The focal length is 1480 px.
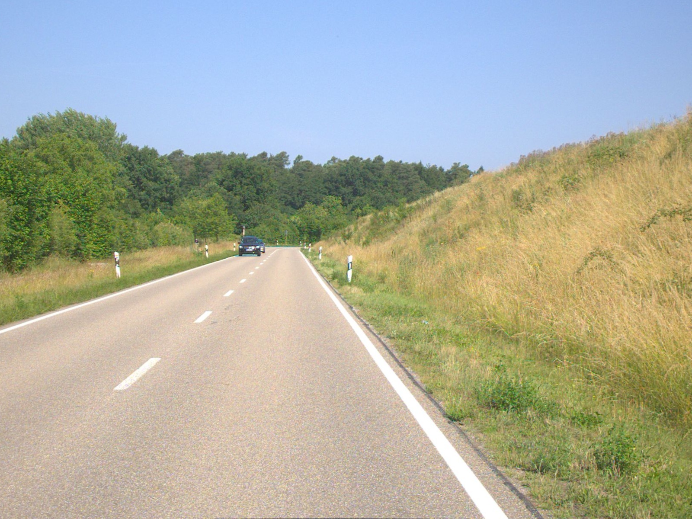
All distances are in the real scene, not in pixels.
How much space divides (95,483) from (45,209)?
206 feet

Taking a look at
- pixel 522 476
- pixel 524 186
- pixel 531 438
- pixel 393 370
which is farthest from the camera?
pixel 524 186

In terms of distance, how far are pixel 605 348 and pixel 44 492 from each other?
879 centimetres

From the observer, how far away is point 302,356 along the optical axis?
18.9 metres

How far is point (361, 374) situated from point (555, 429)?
4.86 meters

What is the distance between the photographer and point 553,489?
910cm

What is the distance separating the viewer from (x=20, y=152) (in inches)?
2761

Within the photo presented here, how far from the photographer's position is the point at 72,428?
1161 centimetres

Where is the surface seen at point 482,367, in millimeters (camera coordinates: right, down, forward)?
(1548, 1213, 16803)

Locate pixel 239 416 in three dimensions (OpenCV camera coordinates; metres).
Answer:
(-0.90, 1.32, 12.52)

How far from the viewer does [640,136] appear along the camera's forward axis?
46352mm

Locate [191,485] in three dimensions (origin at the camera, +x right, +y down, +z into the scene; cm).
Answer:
(-93, 136, 896)

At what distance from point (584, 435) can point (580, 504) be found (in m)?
3.18

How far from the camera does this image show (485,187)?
70.2 metres

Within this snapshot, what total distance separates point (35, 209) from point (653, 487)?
61.8 meters

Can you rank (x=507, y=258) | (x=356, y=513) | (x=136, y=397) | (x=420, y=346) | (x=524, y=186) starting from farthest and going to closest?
(x=524, y=186), (x=507, y=258), (x=420, y=346), (x=136, y=397), (x=356, y=513)

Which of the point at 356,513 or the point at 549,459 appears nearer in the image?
the point at 356,513

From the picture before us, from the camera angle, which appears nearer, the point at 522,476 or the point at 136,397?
the point at 522,476

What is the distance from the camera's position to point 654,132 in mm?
46628

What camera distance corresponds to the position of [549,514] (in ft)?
27.5

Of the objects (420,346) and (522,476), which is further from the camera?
(420,346)

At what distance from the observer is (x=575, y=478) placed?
931 cm

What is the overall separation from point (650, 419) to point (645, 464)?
222 cm
